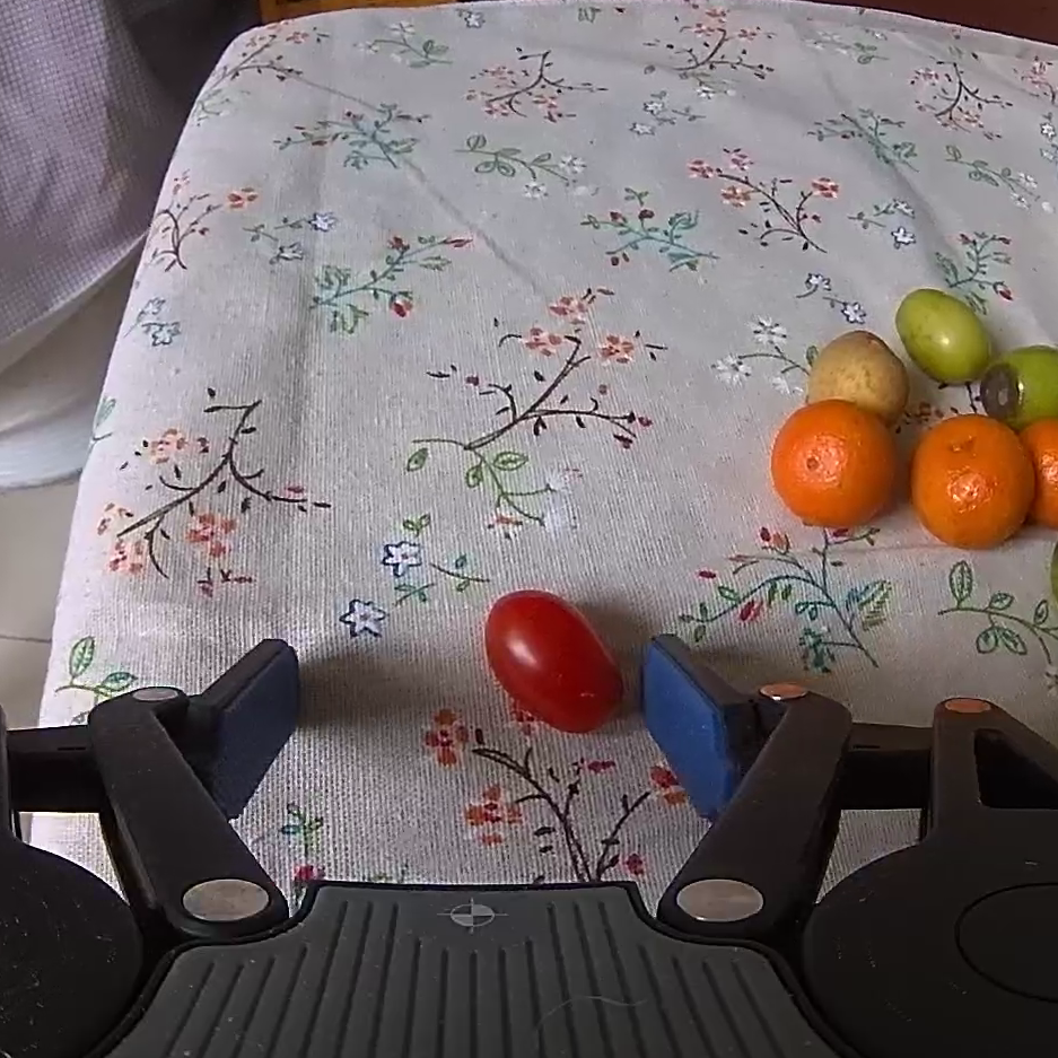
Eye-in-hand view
How much is the distance from the red tomato located at (552, 661) to the bench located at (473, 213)? Answer in millimeters.
about 159 mm
Measure the width of the red tomato from the image. Answer in millimeters.
about 20 mm
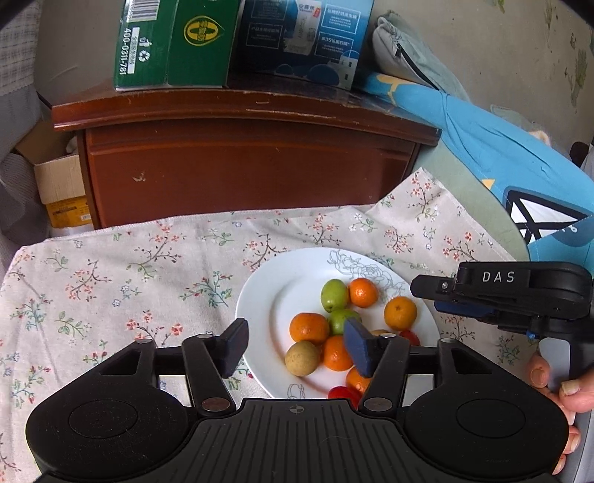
How much is the distance from the dark wooden cabinet located at (241, 164) to the white plate located at (267, 297)? Answer in millimeters.
about 154 mm
